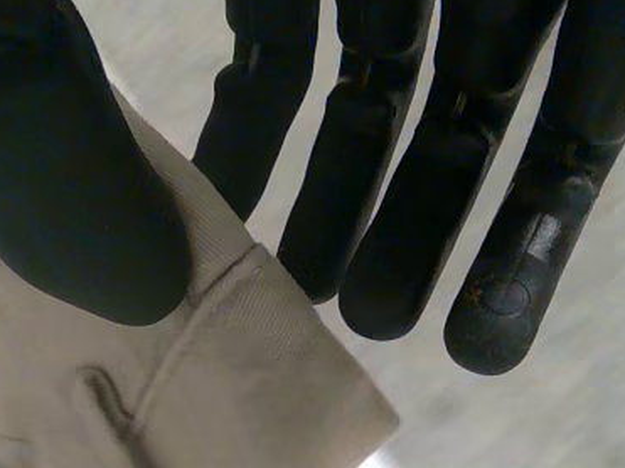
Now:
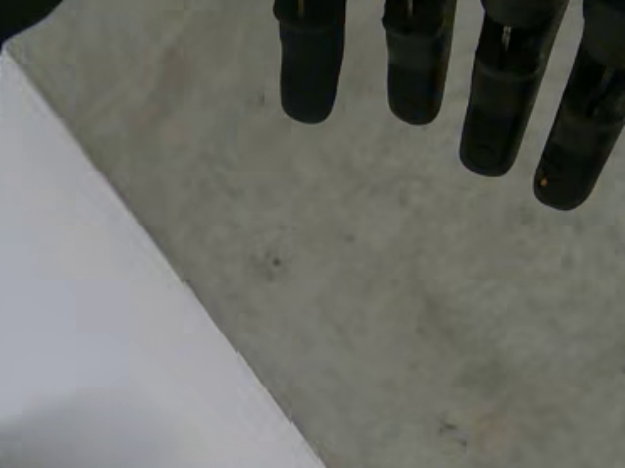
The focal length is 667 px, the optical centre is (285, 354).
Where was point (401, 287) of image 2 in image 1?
[579, 437]
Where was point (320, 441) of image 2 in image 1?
out of view
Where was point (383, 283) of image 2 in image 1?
[559, 433]
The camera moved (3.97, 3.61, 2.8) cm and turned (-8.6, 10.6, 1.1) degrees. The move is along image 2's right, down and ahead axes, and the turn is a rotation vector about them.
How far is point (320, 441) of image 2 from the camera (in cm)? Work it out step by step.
Match in image 1: out of view, so can't triangulate
Depth ≈ 58.7 cm
